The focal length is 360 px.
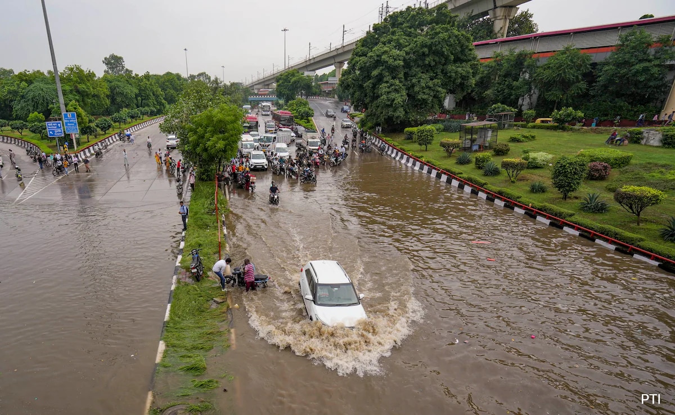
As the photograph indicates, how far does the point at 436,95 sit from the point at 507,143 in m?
11.3

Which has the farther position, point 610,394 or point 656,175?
point 656,175

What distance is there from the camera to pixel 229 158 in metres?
21.4

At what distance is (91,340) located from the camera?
8562 mm

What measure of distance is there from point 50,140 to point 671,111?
205ft

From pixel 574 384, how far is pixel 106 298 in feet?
39.0

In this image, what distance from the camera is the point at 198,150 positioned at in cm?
2041

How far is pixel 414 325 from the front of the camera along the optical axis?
951cm

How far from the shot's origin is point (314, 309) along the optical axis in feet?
30.1

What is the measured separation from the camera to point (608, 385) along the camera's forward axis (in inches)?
299

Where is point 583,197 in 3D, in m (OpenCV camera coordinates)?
(12.96, -0.55, 19.23)

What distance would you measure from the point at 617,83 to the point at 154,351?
4473 cm

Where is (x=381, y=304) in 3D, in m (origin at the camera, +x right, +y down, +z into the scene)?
(1.26, 2.77, 10.40)

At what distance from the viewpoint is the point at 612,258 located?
1364 centimetres

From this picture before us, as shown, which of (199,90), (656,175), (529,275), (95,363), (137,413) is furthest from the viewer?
(199,90)

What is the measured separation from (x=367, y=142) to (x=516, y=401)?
33.6 metres

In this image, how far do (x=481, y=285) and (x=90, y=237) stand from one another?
1502 centimetres

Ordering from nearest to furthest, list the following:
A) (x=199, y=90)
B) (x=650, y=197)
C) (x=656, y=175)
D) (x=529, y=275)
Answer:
(x=529, y=275), (x=650, y=197), (x=656, y=175), (x=199, y=90)

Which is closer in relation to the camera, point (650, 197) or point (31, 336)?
point (31, 336)

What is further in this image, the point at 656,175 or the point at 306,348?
the point at 656,175

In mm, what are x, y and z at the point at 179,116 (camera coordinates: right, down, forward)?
(-10464, -6003, 24078)

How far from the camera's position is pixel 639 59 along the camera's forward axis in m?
33.8

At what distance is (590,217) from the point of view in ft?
55.8
